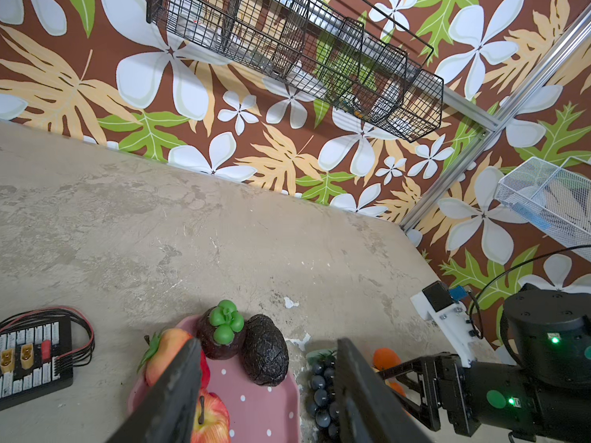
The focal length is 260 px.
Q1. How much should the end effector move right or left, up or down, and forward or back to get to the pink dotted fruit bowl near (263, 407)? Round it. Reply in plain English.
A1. Approximately 1 centimetre left, 26 centimetres down and 12 centimetres forward.

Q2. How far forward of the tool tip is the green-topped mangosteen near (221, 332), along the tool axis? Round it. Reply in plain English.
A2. 15 centimetres ahead.

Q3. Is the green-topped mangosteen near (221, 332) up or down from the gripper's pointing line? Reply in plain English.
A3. To aim directly at the green-topped mangosteen near (221, 332), the end effector must shift, in its own frame, down.

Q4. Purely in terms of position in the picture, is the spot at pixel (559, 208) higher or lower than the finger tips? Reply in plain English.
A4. In the picture, the spot at pixel (559, 208) appears higher than the finger tips.

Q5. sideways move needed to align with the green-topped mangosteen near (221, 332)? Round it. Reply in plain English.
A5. For the green-topped mangosteen near (221, 332): 5 centimetres left.

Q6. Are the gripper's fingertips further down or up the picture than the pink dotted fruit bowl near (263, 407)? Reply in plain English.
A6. The gripper's fingertips are further up in the picture.

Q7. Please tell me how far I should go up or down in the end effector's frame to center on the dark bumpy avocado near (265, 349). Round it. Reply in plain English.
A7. The TCP, moving up or down in the end effector's frame to center on the dark bumpy avocado near (265, 349), needs to go 20 centimetres down.

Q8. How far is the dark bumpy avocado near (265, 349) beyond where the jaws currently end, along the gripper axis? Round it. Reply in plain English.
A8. 15 centimetres.

